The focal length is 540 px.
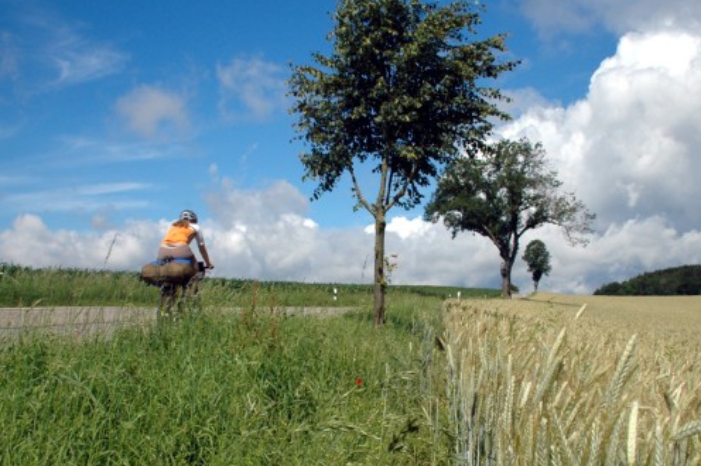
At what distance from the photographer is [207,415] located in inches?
151

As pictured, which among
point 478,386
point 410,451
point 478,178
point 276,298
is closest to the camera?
point 478,386

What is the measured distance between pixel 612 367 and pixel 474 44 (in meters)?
10.2

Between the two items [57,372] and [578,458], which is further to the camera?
[57,372]

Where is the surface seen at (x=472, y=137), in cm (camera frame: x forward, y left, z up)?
(1163, -264, 205)

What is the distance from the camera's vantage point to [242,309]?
621cm

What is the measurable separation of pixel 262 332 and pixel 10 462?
2804mm

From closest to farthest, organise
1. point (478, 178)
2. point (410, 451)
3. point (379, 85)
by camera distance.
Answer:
1. point (410, 451)
2. point (379, 85)
3. point (478, 178)

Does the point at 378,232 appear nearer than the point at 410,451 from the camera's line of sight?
No

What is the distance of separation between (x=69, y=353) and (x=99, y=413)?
4.17 ft

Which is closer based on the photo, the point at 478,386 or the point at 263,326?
the point at 478,386

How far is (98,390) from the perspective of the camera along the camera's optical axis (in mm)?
4009

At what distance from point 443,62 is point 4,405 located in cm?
971

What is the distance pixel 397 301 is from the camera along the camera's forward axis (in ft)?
48.4

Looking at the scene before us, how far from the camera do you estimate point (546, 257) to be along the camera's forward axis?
64161 millimetres

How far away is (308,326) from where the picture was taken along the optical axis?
6605mm

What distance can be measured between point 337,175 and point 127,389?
8.53 metres

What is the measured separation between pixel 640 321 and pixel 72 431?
25.0 feet

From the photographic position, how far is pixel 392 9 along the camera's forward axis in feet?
36.0

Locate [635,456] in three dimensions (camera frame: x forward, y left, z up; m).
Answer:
(1.23, -0.66, -0.52)

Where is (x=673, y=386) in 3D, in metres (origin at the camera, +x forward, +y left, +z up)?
(1.92, -1.18, -0.56)

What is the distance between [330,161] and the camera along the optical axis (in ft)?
38.8

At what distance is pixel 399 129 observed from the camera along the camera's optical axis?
1143 cm
